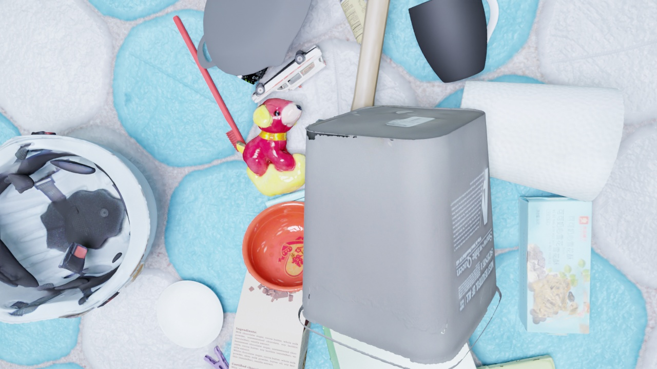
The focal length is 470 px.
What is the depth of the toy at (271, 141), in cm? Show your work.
Edge pixels: (270, 98), (270, 196)
True size ~ 13.5 cm
Size in pixels = 196 - 98 = 98 px
Depth = focal length * true size / size in pixels = 470 * 13.5 / 98 = 64.7 cm
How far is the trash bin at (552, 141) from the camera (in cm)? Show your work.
Edge pixels: (461, 107), (624, 107)
True size ~ 19.3 cm
Size in pixels = 624 - 461 = 163 px
Depth = focal length * true size / size in pixels = 470 * 19.3 / 163 = 55.7 cm
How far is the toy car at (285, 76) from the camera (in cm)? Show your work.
Edge pixels: (254, 102), (321, 51)
True size ~ 11.4 cm
Size in pixels = sqrt((321 - 254)**2 + (102 - 51)**2) = 84 px
Depth = focal length * true size / size in pixels = 470 * 11.4 / 84 = 63.8 cm
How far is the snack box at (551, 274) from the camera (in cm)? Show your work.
Edge pixels: (557, 196), (557, 335)
True size ~ 17.7 cm
Size in pixels = 335 - 196 = 139 px
Depth = focal length * true size / size in pixels = 470 * 17.7 / 139 = 59.8 cm
